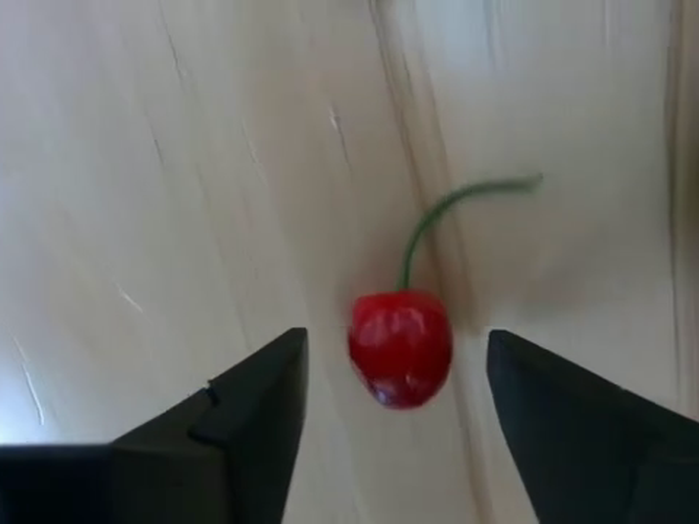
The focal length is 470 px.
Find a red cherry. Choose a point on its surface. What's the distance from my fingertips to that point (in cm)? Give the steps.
Where the fingertips would meet: at (400, 349), depth ≈ 11.0 cm
Red cherry: at (399, 329), depth ≈ 10.0 cm
Ahead = object depth − fingertip depth = 10.0 − 11.0 = -1.0 cm
Right of the fingertips ≈ -0.1 cm
Down from the fingertips ≈ -0.6 cm
Straight-line distance = √(ahead² + right² + down²) = √((-1.0)² + (-0.1)² + (-0.6)²) = 1.2 cm
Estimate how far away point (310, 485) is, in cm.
13.2
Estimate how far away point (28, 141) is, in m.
0.11
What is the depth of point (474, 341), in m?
0.12
